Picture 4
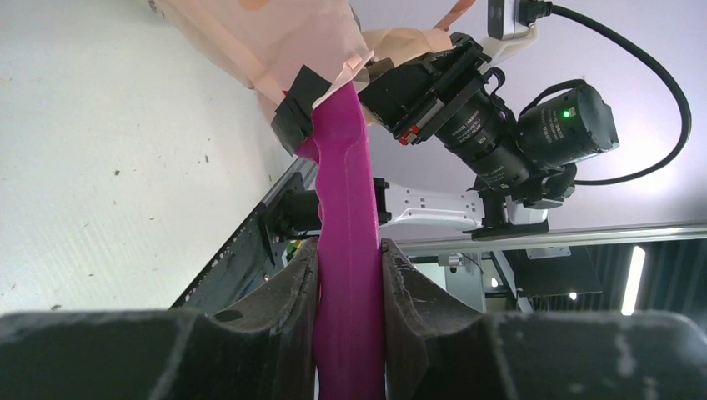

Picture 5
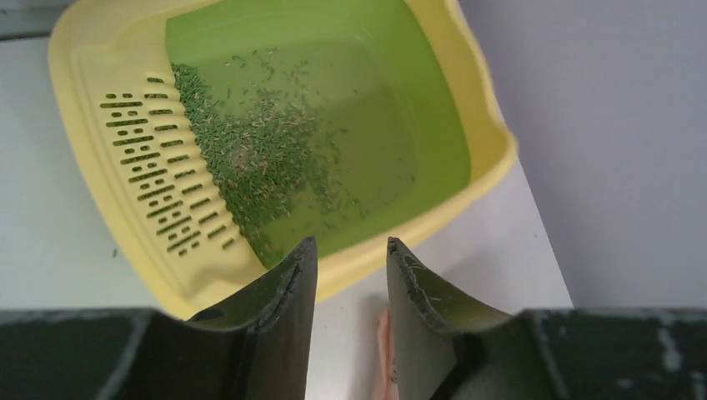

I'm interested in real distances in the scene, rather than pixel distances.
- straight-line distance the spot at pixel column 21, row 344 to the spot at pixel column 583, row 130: 67 cm
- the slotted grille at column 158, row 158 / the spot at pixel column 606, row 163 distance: 61 cm
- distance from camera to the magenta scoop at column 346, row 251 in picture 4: 12 cm
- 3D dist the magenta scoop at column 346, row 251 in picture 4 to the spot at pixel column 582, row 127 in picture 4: 24 cm
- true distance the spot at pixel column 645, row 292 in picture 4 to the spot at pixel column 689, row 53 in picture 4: 290 cm
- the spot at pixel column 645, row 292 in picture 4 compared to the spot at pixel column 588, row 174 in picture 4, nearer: the spot at pixel column 588, row 174 in picture 4
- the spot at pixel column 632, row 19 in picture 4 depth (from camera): 68 cm
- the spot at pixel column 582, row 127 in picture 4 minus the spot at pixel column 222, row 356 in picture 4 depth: 22 cm
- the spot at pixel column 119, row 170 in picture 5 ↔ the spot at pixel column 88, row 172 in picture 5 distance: 2 cm
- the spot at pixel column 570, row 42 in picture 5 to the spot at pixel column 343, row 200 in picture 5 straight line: 42 cm
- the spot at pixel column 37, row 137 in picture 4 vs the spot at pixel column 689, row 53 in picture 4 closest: the spot at pixel column 37, row 137 in picture 4
